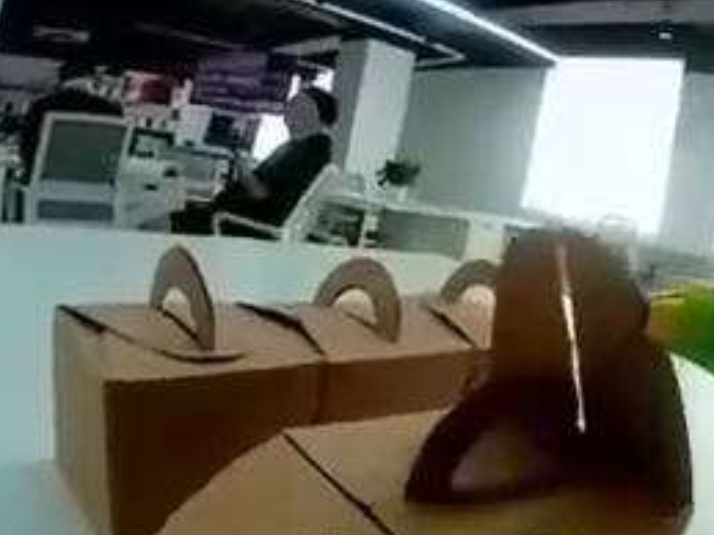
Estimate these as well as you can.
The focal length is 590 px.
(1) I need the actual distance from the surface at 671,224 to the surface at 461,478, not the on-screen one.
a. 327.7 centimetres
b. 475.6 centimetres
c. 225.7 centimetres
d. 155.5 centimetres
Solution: b
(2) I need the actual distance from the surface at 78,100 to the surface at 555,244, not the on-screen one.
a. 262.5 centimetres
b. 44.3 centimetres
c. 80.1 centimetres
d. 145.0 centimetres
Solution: a
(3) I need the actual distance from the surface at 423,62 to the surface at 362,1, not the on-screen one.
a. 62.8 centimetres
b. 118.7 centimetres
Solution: b
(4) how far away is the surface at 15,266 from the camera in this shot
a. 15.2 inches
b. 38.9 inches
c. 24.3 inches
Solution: c
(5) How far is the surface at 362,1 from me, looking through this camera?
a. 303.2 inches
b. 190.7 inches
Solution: b
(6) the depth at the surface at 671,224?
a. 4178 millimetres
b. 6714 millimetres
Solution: a
